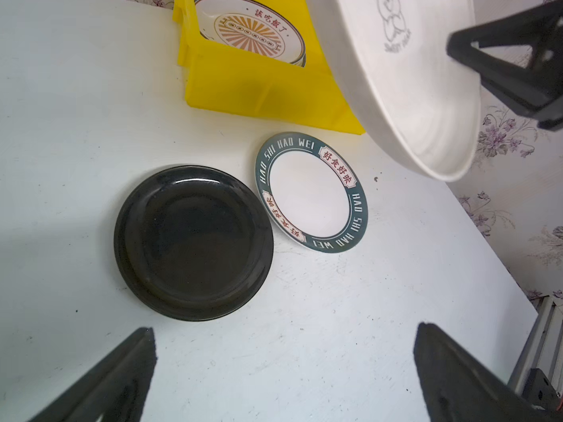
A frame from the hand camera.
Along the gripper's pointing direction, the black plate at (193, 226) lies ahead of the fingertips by 16.9 cm.
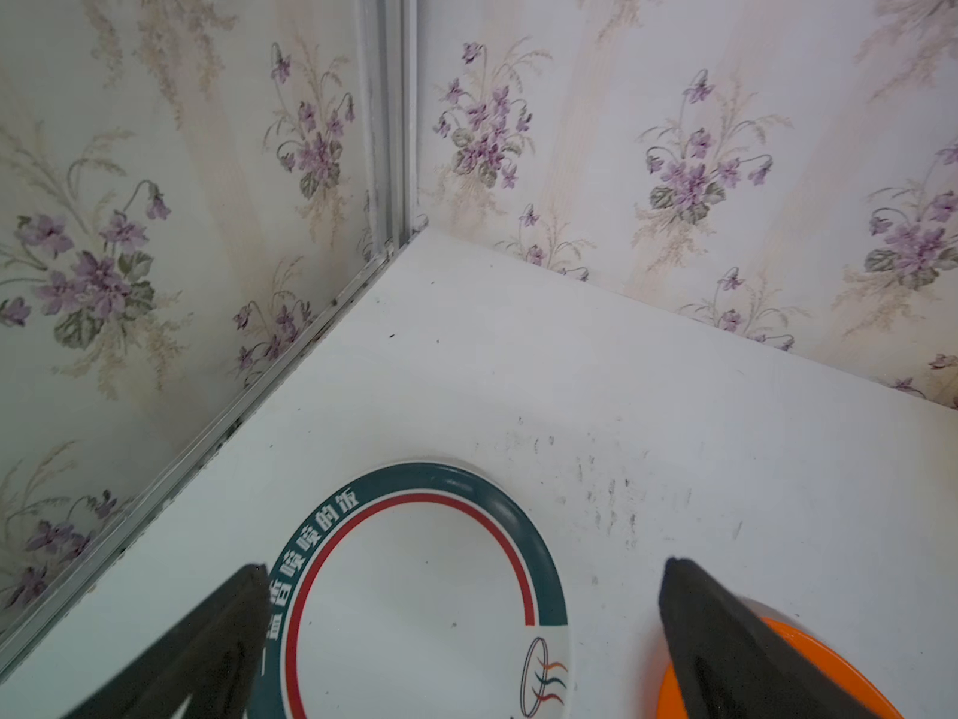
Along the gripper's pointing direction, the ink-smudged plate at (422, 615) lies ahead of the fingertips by 9.1 cm.
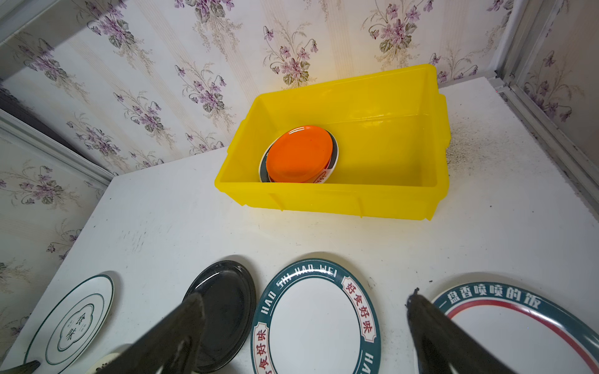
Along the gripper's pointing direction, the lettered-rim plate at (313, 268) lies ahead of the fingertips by 17.7 cm.
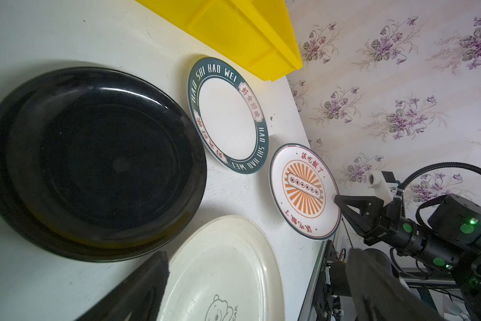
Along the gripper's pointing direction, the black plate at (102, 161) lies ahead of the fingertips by 7.1 cm.
